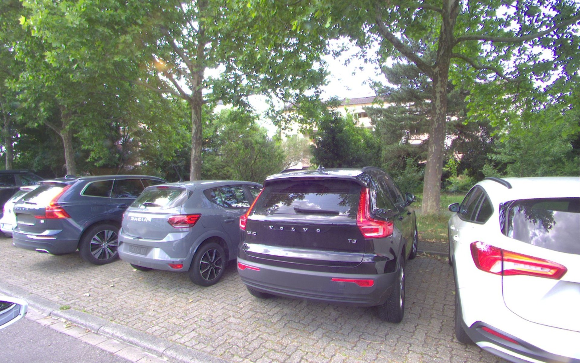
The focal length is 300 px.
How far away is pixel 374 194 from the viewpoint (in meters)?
3.07

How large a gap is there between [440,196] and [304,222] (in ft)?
23.4

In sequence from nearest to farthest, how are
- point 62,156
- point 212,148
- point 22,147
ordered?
point 62,156 → point 22,147 → point 212,148

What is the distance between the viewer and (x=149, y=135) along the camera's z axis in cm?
2292

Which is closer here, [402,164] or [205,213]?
[205,213]

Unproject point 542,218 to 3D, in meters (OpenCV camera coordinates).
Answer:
(1.69, 0.20, 1.99)

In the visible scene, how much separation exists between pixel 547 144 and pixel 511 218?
1726cm

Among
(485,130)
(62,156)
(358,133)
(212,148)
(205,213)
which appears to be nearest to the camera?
(205,213)

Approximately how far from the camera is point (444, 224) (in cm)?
810

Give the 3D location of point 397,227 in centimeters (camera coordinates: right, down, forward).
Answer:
(107, 39, 296)

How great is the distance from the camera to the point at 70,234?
204 inches

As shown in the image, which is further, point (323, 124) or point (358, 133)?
point (358, 133)

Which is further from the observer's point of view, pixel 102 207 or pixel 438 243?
pixel 438 243

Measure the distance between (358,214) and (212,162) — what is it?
3324 centimetres

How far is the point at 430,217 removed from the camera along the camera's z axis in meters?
8.33

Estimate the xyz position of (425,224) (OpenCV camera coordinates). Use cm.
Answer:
(371, 98, 813)

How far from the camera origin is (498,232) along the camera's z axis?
2184mm

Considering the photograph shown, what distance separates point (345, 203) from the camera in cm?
302

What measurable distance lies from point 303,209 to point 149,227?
99.1 inches

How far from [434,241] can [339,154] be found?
9.11 m

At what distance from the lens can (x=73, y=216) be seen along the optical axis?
5.25 m

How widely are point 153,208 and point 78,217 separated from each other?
2.12 metres

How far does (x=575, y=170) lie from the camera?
1568 cm
